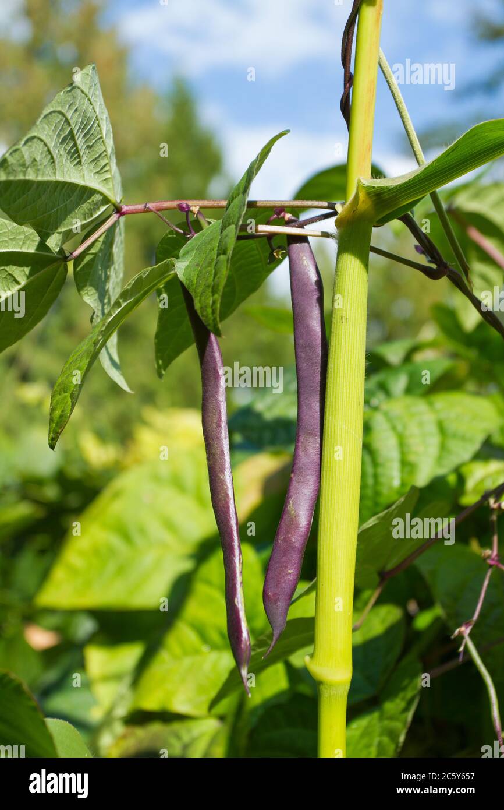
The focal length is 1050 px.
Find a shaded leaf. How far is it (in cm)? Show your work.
Pixel: (97, 344)
Edges: (49, 439), (170, 261)
Size in the image = sqrt((170 - 49)^2 + (439 - 261)^2) = 215 px
True size: about 7.3 cm
Depth = focal length * true size / size in the image = 1050 * 7.3 / 215 = 35.7 cm
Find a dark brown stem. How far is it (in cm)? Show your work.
Pixel: (223, 204)
Edges: (120, 209), (335, 203)
Size in the image = sqrt((335 - 120)^2 + (209 - 203)^2) = 215 px
True size: about 7.6 cm
Depth = focal length * true size / size in the image = 1050 * 7.6 / 215 = 37.1 cm
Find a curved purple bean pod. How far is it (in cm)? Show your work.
Pixel: (305, 436)
Edges: (266, 654), (308, 242)
Size in the image = sqrt((308 - 266)^2 + (654 - 242)^2) = 414 px
True size: about 14.1 cm
Depth = focal length * true size / size in the image = 1050 * 14.1 / 414 = 35.8 cm
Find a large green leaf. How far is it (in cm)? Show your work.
Pixel: (217, 249)
Edges: (196, 309), (280, 132)
Size in the image = sqrt((280 - 196)^2 + (309 - 132)^2) = 196 px
True size: about 6.1 cm
Depth = focal length * true size / size in the image = 1050 * 6.1 / 196 = 32.7 cm
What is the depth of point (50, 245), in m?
0.39
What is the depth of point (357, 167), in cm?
35.2
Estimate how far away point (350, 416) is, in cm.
34.7
